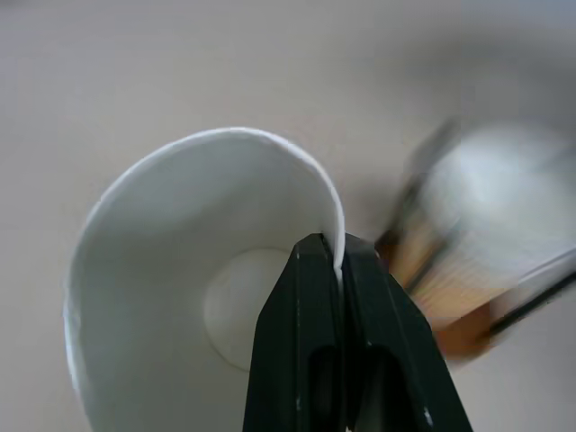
| which nearer the spot at (209,312) or the spot at (114,416) | the spot at (114,416) |
| camera-to-spot at (366,310) distance | 63 millimetres |
| camera range gap the spot at (91,267) over the spot at (354,418) | 21 millimetres |
| lens-to-spot at (73,316) distance | 82 millimetres |
| the spot at (305,274) z-depth | 69 millimetres |
